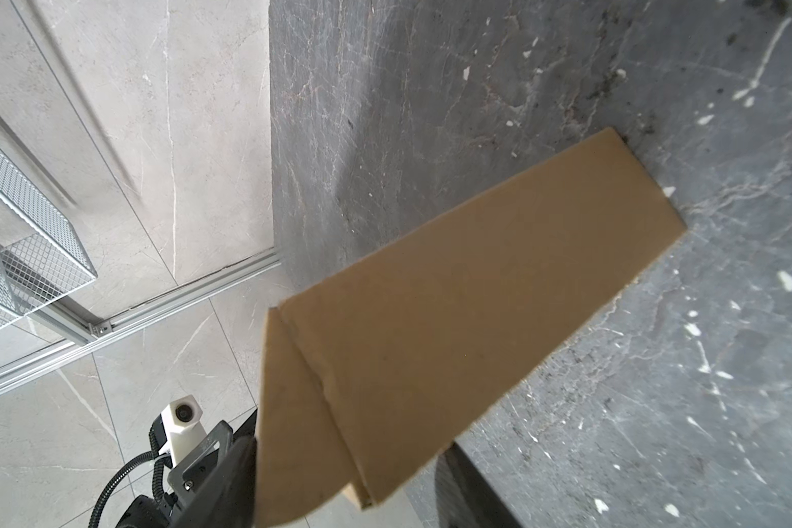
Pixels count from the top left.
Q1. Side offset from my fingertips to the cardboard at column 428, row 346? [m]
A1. right: 0.023 metres

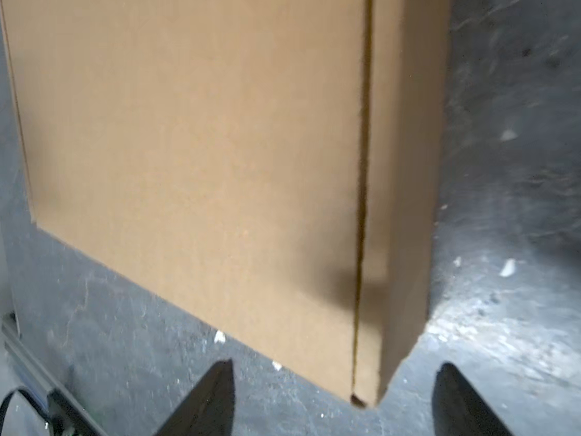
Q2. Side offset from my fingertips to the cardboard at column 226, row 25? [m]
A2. left: 0.035 metres

